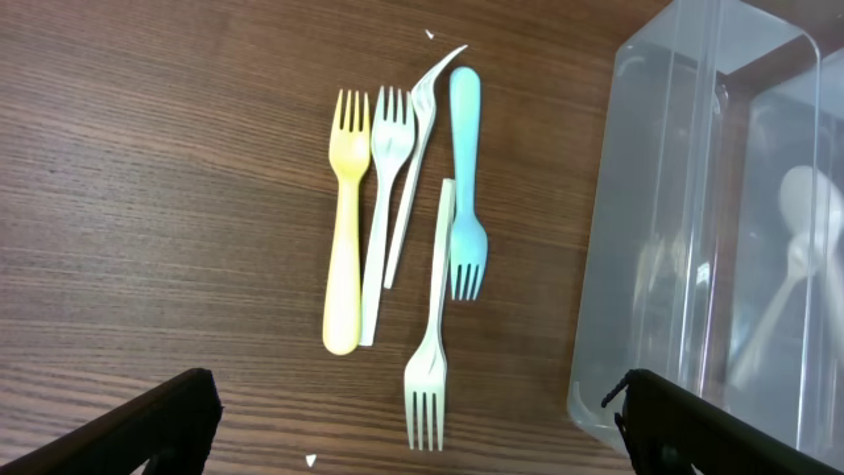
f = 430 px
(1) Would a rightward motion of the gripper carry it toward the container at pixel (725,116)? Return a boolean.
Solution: True
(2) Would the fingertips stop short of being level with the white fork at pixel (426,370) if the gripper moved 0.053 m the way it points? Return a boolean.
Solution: True
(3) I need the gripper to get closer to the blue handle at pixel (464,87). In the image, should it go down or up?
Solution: up
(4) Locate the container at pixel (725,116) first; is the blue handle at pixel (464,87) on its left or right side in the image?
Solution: left
